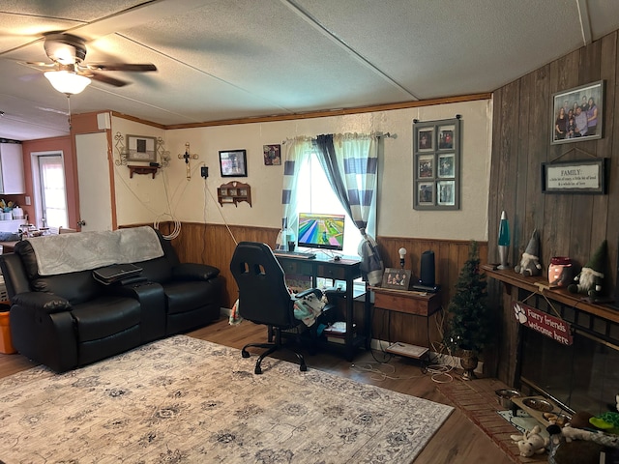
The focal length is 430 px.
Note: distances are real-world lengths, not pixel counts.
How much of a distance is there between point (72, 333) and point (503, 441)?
3.18m

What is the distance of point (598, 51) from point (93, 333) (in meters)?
3.96

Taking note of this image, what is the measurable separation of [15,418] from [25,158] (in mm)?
5755

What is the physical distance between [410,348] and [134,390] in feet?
7.27

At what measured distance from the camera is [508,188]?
3131mm

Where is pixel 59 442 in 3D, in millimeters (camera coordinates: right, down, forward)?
(-1467, 1234, 2520)

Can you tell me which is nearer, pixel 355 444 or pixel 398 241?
pixel 355 444

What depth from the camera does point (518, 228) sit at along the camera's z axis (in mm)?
3012

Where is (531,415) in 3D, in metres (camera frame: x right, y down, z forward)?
(1.28, 1.06, 2.48)

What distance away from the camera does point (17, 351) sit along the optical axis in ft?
12.7

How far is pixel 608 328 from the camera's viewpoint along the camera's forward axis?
2.23 metres

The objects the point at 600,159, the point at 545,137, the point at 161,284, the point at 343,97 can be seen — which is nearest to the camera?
the point at 600,159

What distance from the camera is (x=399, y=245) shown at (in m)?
3.82

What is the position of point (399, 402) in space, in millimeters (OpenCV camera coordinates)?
(625, 1181, 2971)

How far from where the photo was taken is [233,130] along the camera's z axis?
15.8ft

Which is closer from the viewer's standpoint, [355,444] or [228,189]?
[355,444]

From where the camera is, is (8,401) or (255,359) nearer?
(8,401)

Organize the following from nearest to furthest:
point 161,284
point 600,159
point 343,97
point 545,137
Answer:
point 600,159 < point 545,137 < point 343,97 < point 161,284

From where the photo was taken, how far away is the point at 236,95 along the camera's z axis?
3.82 m

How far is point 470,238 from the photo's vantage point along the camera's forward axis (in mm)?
3480

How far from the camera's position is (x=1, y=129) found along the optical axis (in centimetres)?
622

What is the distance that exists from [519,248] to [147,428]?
8.97 feet

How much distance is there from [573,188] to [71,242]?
4170 millimetres
